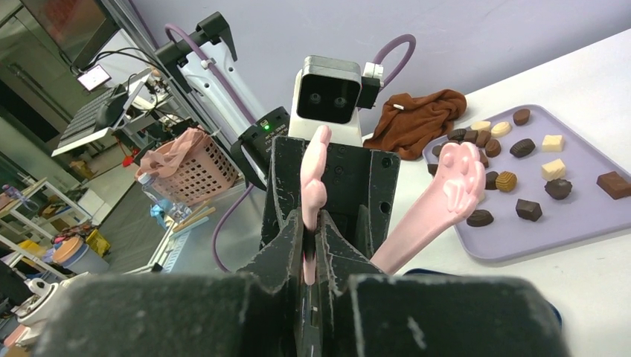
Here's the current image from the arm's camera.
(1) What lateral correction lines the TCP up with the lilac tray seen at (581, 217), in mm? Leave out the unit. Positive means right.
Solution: 343
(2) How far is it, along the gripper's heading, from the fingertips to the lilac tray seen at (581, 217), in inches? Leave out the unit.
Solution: 5.4
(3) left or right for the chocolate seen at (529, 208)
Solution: right
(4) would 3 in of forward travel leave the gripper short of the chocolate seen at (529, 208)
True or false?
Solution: True
